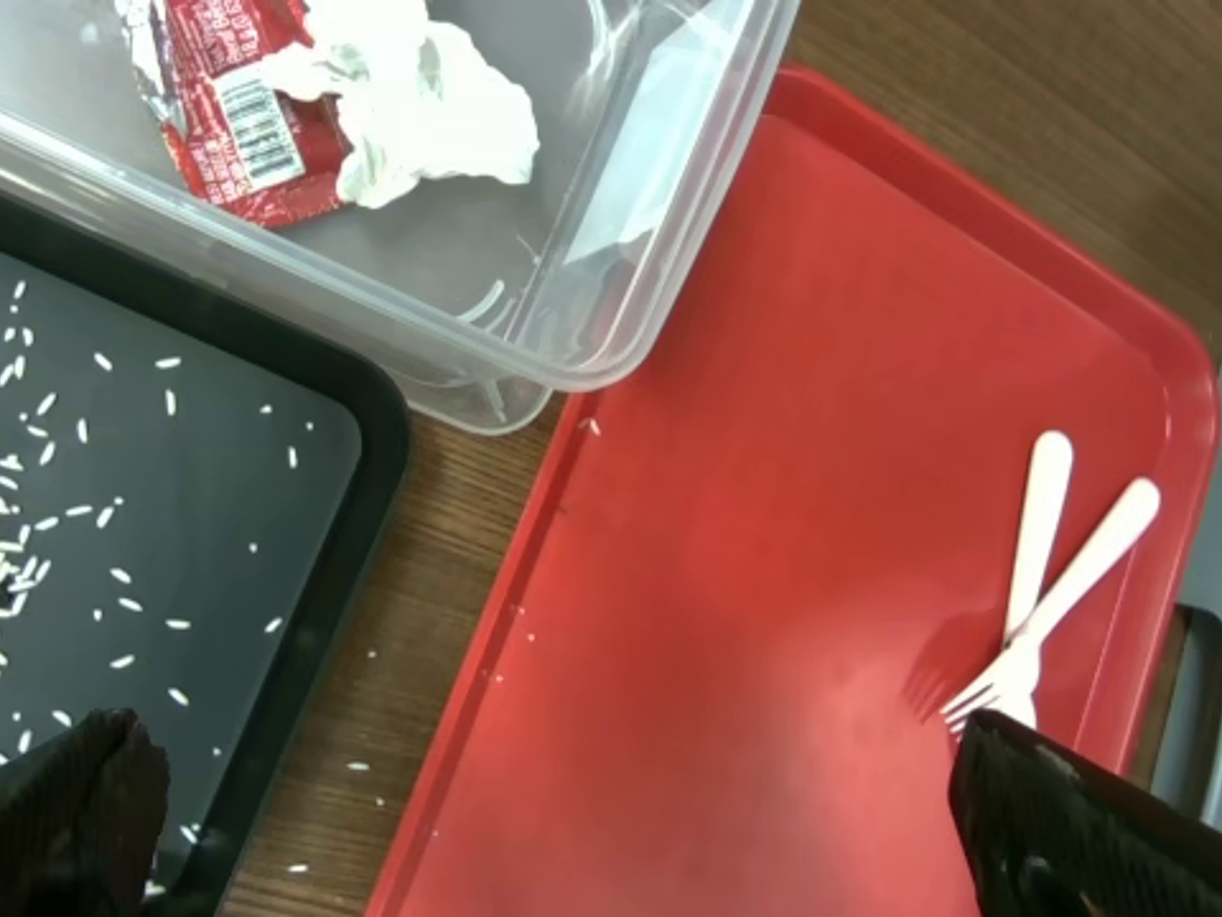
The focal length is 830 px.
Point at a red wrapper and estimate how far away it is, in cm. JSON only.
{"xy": [255, 151], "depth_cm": 24.4}
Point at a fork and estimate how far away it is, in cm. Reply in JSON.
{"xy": [1001, 689], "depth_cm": 32.9}
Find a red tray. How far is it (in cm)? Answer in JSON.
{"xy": [691, 760], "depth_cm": 30.6}
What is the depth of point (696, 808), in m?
0.306
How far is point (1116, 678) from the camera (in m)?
0.369
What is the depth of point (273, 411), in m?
0.257
